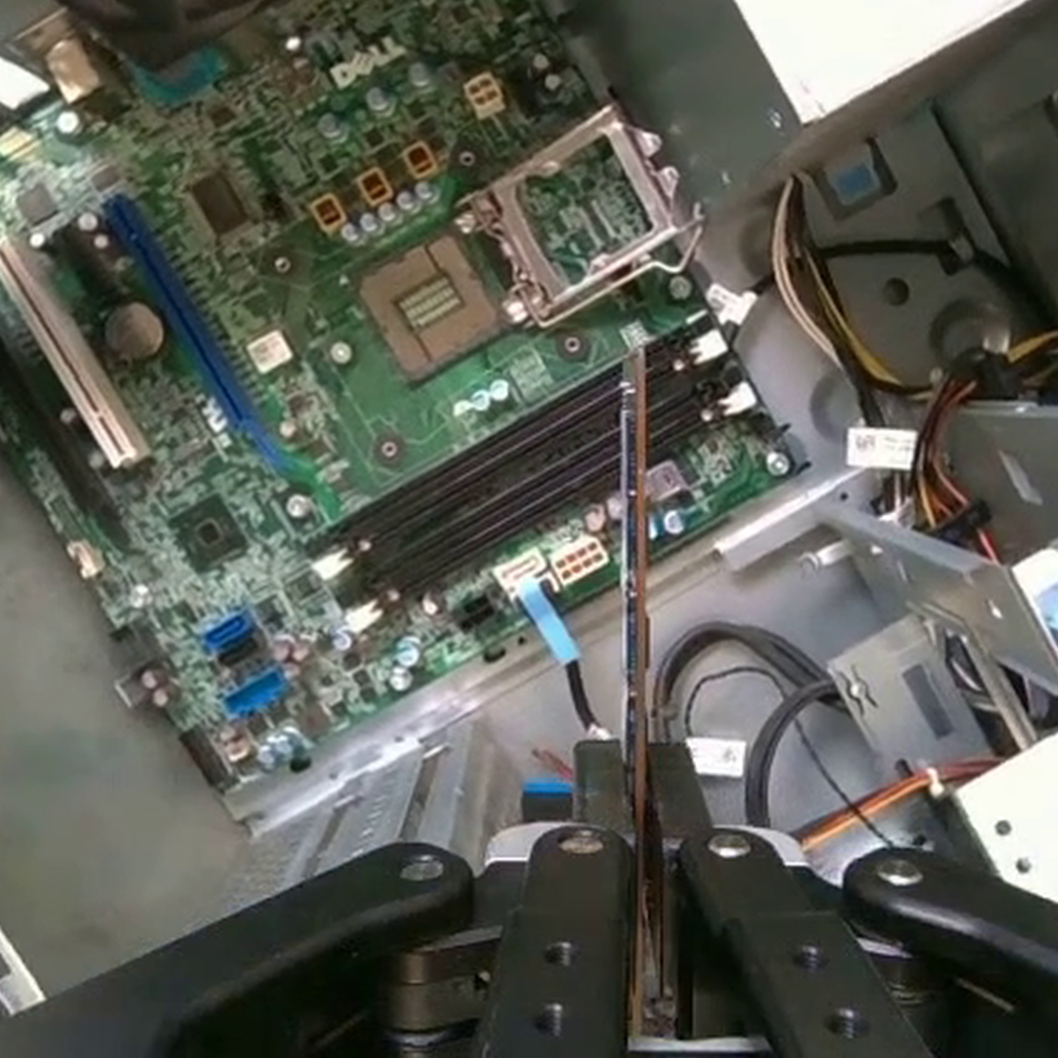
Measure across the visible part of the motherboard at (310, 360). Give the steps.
True span ≈ 24.8 cm
Edge pixels: (43, 504), (664, 170)
Apparent span = √((664 - 43)² + (504 - 170)²) = 705 px
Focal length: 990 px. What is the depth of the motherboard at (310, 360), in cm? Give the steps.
Depth = focal length · true span / apparent span = 990 · 24.8 / 705 = 34.8 cm
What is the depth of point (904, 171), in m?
0.361
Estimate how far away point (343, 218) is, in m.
0.341
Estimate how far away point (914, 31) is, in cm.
20.8
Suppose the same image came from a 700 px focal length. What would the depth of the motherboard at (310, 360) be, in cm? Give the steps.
Depth = focal length · true span / apparent span = 700 · 24.8 / 705 = 24.6 cm
